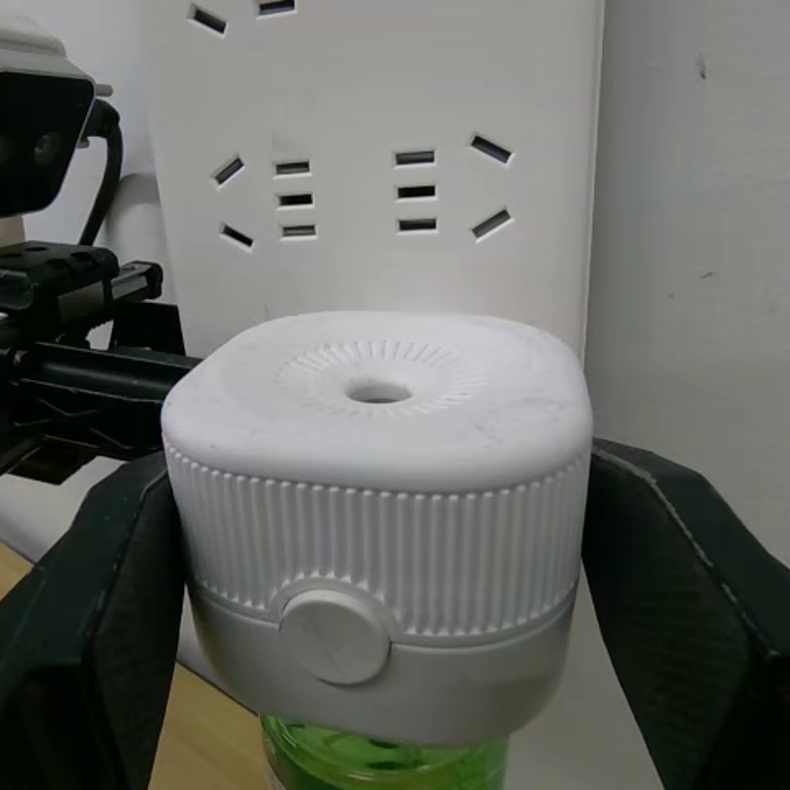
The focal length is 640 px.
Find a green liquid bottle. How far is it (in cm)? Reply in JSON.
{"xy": [311, 757], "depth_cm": 9.2}
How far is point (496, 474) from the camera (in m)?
0.069
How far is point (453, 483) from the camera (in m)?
0.069
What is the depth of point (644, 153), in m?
0.151
